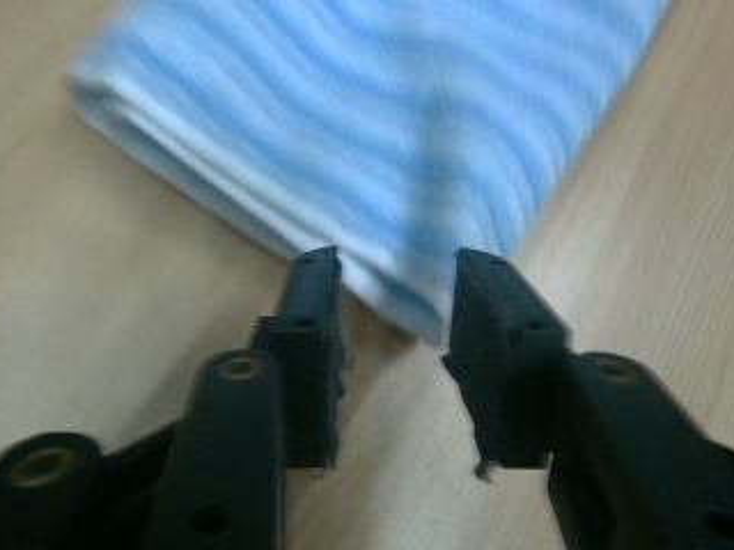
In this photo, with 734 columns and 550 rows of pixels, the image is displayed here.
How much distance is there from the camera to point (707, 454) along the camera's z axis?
0.188ft

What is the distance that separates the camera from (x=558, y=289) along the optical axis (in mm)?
159

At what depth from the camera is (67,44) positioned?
0.518 feet

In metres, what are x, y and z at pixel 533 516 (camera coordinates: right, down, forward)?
(0.046, 0.067, 0.139)

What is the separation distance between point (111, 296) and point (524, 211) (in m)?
0.12

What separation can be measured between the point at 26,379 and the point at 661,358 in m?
0.19

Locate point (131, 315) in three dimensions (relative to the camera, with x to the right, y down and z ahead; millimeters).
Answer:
(-66, 11, 138)

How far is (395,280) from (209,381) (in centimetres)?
6.2

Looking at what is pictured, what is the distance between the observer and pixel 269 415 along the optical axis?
0.205 feet

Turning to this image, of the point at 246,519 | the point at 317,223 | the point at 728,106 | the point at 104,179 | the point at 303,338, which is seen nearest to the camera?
the point at 246,519

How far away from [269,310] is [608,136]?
0.433 feet

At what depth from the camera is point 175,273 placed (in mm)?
143

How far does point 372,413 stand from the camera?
5.51 inches

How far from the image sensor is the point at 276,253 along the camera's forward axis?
149 mm

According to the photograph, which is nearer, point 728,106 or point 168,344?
point 168,344

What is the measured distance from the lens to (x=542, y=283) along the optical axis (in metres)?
0.16

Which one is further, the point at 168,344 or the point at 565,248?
the point at 565,248

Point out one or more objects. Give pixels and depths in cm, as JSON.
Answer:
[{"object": "cloth", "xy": [381, 147], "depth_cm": 13.9}]
